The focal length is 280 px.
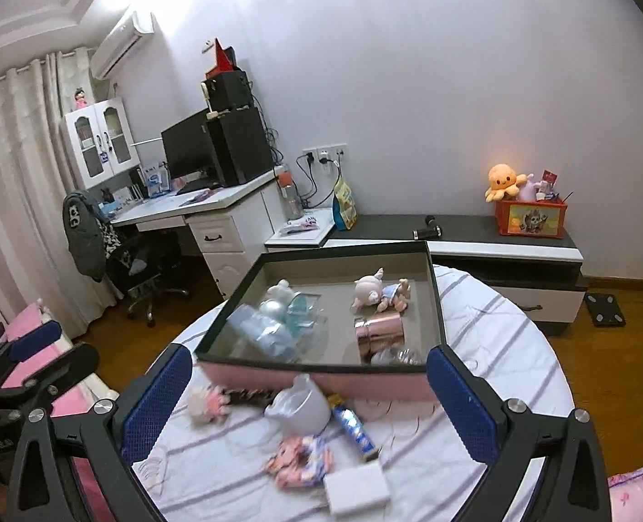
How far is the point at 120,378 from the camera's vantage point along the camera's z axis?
4.182 feet

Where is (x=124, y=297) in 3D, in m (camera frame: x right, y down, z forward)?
(-1.832, 0.335, 2.146)

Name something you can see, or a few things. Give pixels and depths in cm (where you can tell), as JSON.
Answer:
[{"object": "clear packet", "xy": [267, 334]}, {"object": "copper tin", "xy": [379, 331], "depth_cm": 29.3}, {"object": "blue wrapped bar", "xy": [354, 427], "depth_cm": 22.9}, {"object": "white cup", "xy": [301, 406], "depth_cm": 23.2}, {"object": "dark-rimmed pink box", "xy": [313, 381], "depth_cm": 25.3}, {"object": "red toy box", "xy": [532, 215], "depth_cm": 93.5}]

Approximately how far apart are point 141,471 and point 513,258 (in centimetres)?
121.3

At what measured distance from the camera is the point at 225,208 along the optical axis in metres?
1.188

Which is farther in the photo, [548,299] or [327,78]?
[327,78]

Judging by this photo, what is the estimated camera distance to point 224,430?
259 mm

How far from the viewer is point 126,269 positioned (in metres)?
1.543

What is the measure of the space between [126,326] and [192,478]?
2.070m

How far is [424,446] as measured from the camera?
0.675 ft

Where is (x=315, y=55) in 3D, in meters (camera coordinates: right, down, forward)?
(-0.017, -1.022, 1.124)

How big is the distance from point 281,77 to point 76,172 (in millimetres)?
1791

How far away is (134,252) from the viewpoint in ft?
5.298

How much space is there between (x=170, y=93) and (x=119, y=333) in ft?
5.986

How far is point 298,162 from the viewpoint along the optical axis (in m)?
1.482

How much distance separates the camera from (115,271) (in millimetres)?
1510

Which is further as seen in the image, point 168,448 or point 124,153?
point 124,153

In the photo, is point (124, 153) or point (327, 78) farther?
point (124, 153)
